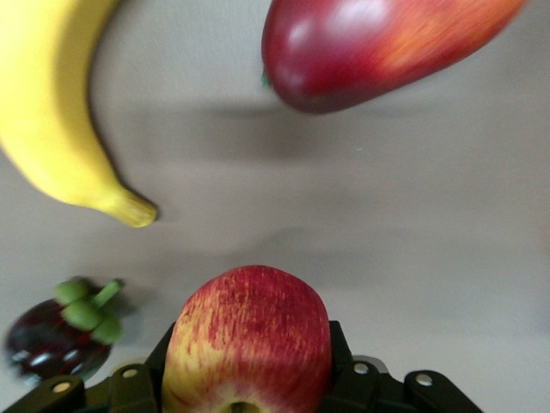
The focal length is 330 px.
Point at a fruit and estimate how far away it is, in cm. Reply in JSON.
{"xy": [249, 352], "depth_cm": 11.0}
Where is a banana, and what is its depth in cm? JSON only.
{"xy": [48, 36], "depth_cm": 14.0}
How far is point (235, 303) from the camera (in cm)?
12.2
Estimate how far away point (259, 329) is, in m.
0.115
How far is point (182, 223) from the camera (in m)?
0.215
